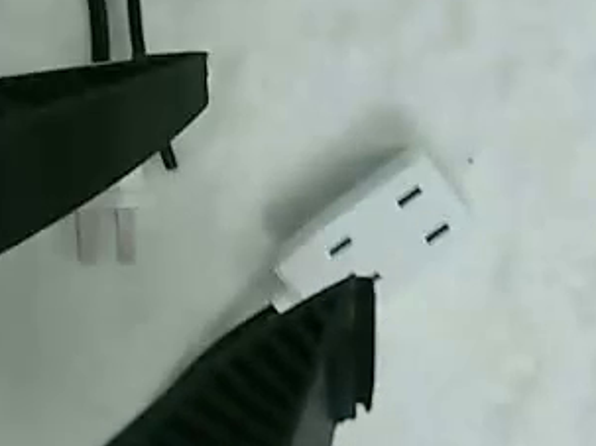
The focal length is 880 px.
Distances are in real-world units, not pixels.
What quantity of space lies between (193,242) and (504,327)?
0.293 ft

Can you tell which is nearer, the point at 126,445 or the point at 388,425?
the point at 126,445

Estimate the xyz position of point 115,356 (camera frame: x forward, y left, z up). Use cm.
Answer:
(25.8, 5.0, -3.7)

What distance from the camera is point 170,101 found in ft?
0.532

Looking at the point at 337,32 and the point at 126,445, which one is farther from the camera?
the point at 337,32

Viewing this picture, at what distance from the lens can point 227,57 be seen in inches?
9.41

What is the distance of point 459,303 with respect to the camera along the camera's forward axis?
0.245 m

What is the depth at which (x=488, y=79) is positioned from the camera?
0.762 feet

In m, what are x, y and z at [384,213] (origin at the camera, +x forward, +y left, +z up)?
(0.226, -0.022, 0.002)

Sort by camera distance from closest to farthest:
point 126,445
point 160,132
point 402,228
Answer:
point 126,445 < point 160,132 < point 402,228

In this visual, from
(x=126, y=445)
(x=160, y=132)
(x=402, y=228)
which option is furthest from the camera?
(x=402, y=228)

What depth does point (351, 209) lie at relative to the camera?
226 millimetres

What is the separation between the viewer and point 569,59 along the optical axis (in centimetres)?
22.9

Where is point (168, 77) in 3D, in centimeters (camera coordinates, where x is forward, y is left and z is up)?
(16.1, 2.2, 2.6)

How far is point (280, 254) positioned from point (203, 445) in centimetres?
14.4

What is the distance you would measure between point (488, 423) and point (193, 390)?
0.162 m

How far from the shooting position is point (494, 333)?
0.806 ft

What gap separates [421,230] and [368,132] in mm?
31

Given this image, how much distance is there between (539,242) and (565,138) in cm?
3.0

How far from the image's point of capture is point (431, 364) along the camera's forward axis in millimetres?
249

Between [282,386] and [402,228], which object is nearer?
[282,386]

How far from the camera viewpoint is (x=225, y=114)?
24.2 centimetres

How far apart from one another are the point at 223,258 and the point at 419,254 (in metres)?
0.055
